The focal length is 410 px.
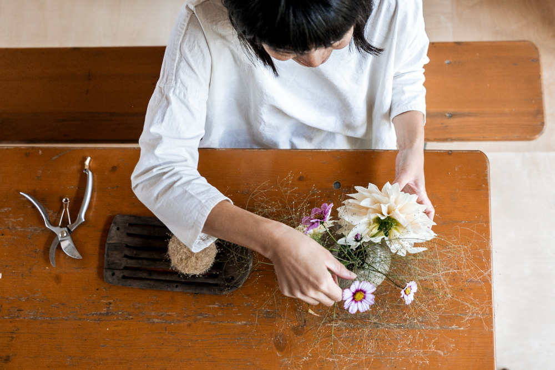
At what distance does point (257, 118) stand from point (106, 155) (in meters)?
0.38

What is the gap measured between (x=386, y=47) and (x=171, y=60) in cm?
46

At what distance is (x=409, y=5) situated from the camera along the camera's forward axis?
874 mm

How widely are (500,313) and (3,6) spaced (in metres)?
2.68

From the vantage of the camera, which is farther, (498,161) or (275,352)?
(498,161)

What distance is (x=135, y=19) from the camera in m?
2.01

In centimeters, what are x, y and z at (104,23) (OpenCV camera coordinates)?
(-84, -79, 202)

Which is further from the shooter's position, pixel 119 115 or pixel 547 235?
pixel 547 235

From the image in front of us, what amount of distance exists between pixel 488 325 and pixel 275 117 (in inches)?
26.1

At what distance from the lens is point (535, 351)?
1610mm

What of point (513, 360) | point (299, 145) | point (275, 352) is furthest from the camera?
point (513, 360)

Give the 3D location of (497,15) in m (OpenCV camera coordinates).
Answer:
(1.03, -0.79, 1.93)

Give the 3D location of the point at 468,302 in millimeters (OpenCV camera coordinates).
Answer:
(409, 252, 888)

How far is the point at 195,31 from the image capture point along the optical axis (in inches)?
31.4

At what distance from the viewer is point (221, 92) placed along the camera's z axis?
0.92m

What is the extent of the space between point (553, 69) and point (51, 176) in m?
2.05

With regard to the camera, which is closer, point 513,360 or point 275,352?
point 275,352

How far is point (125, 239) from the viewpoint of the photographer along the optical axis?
3.12 ft

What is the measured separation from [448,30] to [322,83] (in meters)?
1.30

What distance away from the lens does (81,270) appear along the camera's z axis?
0.95m

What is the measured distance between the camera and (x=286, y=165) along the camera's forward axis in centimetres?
98

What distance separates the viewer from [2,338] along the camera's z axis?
3.04 feet

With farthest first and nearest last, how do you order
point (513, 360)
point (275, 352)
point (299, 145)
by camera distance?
point (513, 360)
point (299, 145)
point (275, 352)
